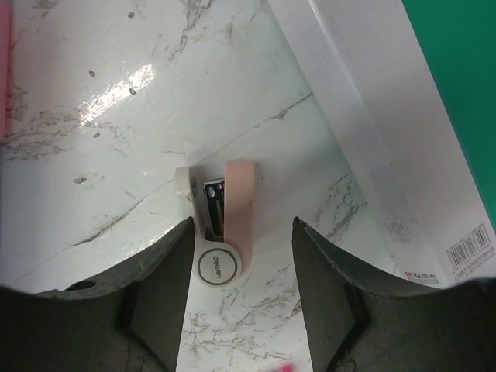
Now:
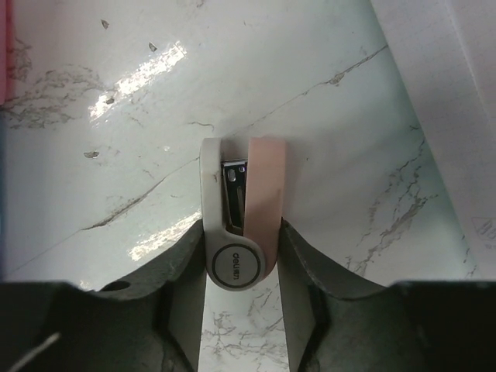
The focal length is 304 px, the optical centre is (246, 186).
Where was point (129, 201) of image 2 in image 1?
[114, 219]
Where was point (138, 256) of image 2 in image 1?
hidden
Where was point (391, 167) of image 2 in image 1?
[329, 182]
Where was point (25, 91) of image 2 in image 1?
[21, 128]
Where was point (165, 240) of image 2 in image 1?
hidden
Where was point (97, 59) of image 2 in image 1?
[85, 101]
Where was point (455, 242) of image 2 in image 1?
[383, 241]
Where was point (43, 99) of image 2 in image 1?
[37, 135]
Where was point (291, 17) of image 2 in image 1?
[244, 68]
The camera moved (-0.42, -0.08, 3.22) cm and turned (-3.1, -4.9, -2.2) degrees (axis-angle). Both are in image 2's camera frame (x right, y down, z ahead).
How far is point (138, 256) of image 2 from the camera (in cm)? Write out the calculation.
Same point in image 1: hidden, so can't triangulate
Estimated depth ≈ 16.0 cm
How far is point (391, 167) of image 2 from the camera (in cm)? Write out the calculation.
Same point in image 1: (329, 182)
Lens distortion: small
Without the rotation = (329, 182) rotated by (3.1, 4.9, 2.2) degrees = (358, 169)
Disparity in x = 358 − 391 = -33 px
Pixels from centre = 358 − 246 = 112 px
Depth = (focal length × move right − pixels from centre × move ahead) ÷ disparity = (304 × (-0.42) − 112 × 3.22) ÷ (-33) = (-127.68 − 360.64) ÷ (-33) = -488.32 ÷ (-33) = 14.8 cm
